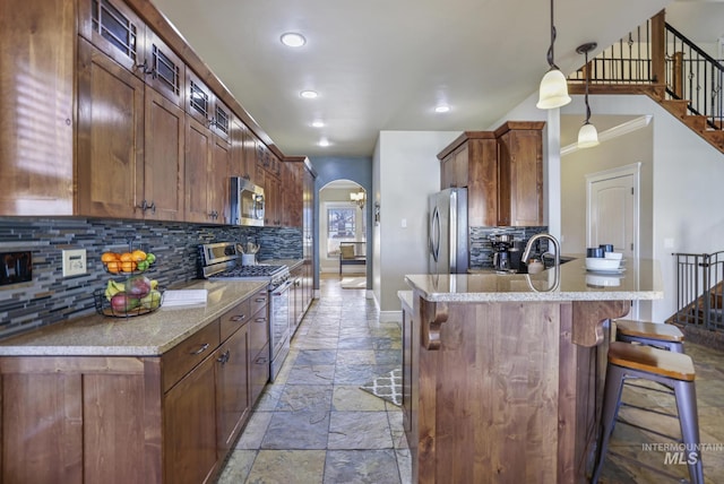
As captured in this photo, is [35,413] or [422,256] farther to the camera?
[422,256]

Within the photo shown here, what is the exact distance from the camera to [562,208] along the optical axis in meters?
6.21

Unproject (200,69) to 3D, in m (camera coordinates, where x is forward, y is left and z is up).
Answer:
(2.14, 1.04, 1.11)

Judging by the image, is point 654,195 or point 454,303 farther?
point 654,195

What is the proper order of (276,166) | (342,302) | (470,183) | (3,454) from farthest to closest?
(342,302), (276,166), (470,183), (3,454)

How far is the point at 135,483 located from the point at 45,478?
0.30 m

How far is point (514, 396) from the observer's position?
1508 millimetres

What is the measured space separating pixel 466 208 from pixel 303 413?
8.48 ft

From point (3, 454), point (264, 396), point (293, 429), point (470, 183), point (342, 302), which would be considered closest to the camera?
point (3, 454)

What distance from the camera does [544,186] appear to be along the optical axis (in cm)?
335

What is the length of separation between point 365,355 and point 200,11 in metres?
3.23

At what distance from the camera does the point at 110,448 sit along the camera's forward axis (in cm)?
118

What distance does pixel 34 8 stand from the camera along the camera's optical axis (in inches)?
45.8

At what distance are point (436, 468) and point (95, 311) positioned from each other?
5.89ft

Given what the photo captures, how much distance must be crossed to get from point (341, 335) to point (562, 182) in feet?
16.4

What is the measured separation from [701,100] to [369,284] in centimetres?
611

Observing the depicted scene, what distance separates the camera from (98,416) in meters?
1.17

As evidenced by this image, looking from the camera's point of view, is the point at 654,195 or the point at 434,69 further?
the point at 654,195

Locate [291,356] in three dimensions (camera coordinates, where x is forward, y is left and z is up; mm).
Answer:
(3488, 741, -1203)

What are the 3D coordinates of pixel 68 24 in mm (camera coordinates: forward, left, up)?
(1165, 1027, 762)

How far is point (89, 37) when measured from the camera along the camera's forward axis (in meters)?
1.23

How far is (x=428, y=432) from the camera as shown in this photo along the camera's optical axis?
1491mm

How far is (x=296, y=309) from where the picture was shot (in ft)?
13.9
